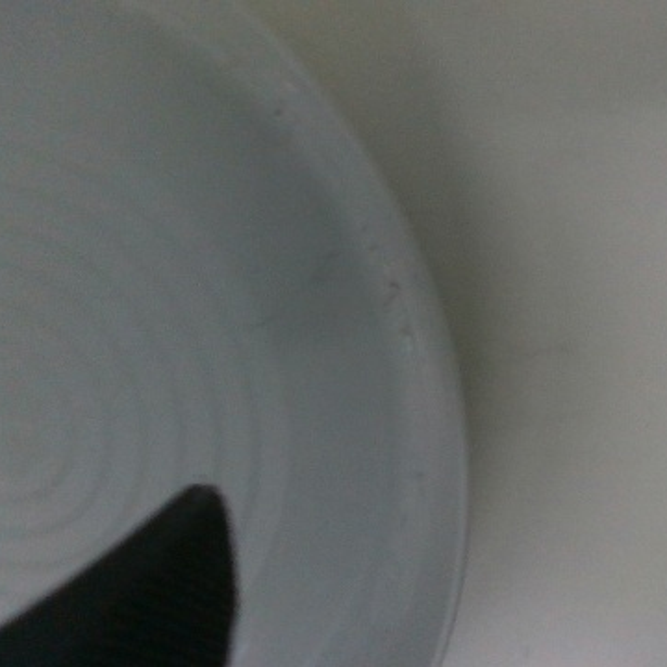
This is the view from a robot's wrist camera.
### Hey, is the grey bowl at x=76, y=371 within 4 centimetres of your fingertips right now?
no

